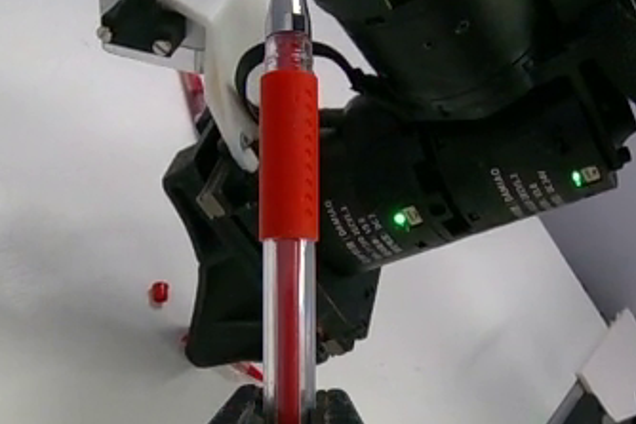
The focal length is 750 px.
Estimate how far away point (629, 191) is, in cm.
74.0
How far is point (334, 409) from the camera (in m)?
0.129
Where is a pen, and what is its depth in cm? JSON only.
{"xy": [288, 223], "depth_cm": 12.5}
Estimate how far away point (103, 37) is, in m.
0.237
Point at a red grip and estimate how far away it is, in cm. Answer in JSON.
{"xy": [288, 90], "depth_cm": 12.7}
